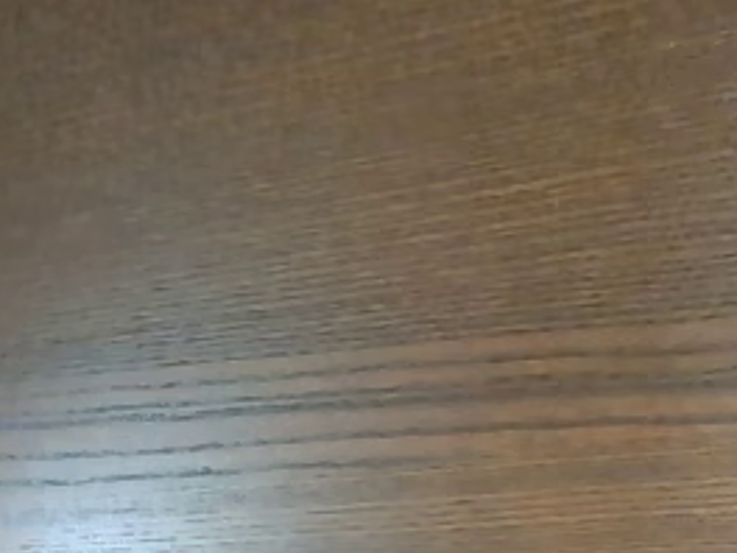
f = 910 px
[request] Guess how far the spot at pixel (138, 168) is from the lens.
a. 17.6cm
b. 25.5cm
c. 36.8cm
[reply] b
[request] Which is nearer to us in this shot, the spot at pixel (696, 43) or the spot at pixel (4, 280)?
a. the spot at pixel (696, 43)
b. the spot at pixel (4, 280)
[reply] a
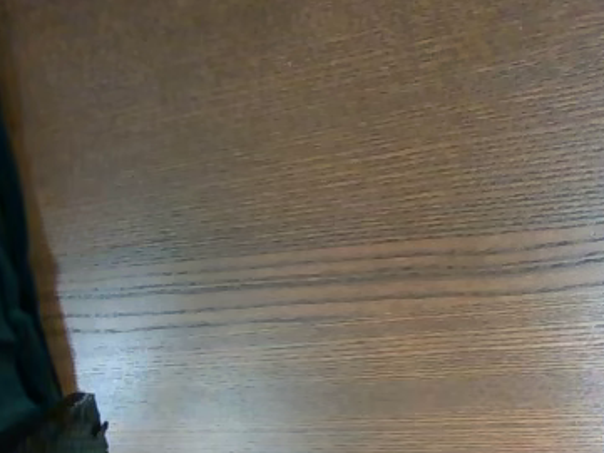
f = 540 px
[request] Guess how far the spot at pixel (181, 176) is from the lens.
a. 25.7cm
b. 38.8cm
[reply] a
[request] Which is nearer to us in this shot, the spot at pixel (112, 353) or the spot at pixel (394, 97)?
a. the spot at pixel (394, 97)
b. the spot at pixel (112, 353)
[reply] a
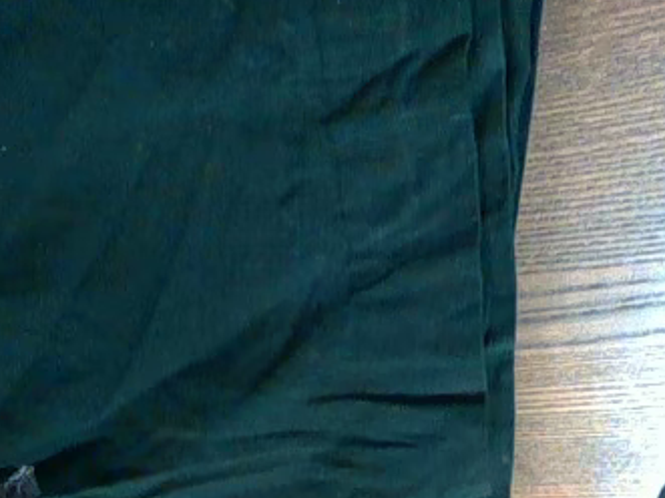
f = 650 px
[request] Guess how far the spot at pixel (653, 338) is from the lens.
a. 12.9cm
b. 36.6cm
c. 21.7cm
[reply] c
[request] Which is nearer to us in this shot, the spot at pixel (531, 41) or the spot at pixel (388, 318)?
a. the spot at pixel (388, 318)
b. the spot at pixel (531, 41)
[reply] b
